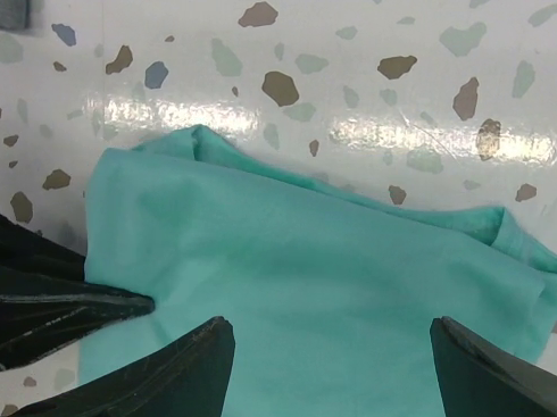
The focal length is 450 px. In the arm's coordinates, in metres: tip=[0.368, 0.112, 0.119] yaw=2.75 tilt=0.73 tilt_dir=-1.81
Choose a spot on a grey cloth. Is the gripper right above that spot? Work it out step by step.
Grey cloth: pixel (2, 10)
Spot straight below the gripper: (354, 281)
Error right in the image ≈ -0.186 m
Error up in the image ≈ 0.142 m
Image right, in the arm's axes = (cos(yaw), sin(yaw)) = (cos(2.75), sin(2.75)) = (-0.924, 0.382)
Image up, in the arm's axes = (-sin(yaw), cos(yaw)) = (-0.382, -0.924)
Move = error right × image right + error up × image up = -0.186 × (-0.924, 0.382) + 0.142 × (-0.382, -0.924) = (0.118, -0.202) m
New position = tip + move = (0.368, 0.112) + (0.118, -0.202) = (0.486, -0.090) m
Length of the move = √(0.118² + (-0.202)²) = 0.234 m
Lined up (within 0.02 m)? 0.234 ≥ 0.02, so no
